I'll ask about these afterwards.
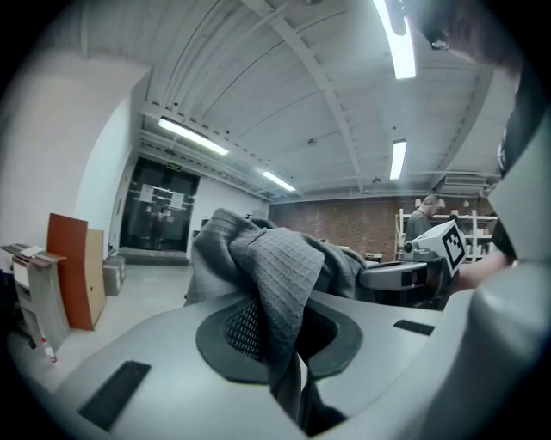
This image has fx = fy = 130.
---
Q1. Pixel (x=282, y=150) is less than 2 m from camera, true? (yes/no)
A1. no

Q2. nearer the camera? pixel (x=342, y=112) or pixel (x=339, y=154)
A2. pixel (x=342, y=112)

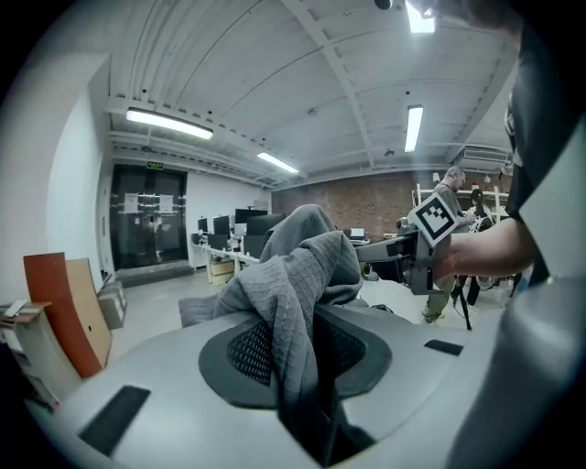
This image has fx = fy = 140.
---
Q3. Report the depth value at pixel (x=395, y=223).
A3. 3.07 m

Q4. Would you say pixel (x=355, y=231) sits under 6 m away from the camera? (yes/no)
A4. yes

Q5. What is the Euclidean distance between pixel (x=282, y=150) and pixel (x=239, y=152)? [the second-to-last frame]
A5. 0.95 m

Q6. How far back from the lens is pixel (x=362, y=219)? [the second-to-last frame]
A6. 3.41 m

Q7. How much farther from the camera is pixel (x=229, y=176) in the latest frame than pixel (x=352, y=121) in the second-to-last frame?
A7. 2.20 m

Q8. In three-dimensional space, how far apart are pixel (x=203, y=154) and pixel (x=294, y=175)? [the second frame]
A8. 2.78 m

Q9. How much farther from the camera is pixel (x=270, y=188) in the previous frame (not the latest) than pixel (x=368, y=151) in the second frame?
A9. 1.78 m

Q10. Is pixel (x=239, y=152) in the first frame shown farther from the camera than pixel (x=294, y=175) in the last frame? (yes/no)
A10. no

